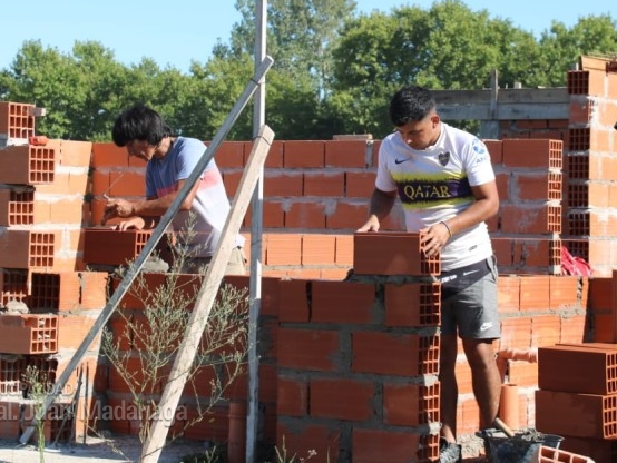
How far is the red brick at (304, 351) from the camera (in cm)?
593.0
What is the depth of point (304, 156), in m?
10.195
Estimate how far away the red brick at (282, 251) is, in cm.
828.1
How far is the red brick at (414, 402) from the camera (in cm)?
563.3
